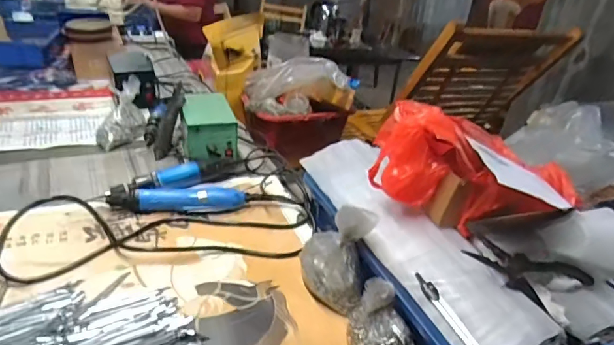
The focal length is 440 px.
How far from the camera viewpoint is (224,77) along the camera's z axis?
47.80 inches

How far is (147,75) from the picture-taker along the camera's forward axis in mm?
1085

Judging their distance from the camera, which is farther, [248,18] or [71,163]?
[248,18]

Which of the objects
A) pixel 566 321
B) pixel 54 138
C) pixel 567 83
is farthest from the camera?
pixel 567 83

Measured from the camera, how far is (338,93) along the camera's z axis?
114.8 cm

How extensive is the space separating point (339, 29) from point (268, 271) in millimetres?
2314

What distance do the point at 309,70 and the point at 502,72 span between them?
2.666 ft

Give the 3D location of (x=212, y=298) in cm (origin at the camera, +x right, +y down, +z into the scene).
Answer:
(-11.8, 15.7, 55.3)

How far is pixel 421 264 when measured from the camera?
517 millimetres

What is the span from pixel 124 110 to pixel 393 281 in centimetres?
68.4

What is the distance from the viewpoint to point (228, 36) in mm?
1159

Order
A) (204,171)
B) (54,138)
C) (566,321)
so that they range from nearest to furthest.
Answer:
1. (566,321)
2. (204,171)
3. (54,138)

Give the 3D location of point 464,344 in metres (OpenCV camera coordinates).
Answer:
(0.155, 0.169, 0.434)

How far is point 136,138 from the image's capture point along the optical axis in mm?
937

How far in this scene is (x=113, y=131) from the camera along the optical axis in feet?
2.959

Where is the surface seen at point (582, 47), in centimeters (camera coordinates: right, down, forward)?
(99.9, -45.4, 160.1)

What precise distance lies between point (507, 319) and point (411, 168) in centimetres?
20.2

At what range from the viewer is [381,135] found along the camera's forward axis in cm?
59.8

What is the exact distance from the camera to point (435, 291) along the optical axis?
0.483 metres

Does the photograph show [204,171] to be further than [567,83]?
No

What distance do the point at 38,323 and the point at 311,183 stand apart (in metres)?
0.398

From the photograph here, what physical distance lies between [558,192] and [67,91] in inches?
45.03

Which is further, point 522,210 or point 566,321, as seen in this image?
point 522,210
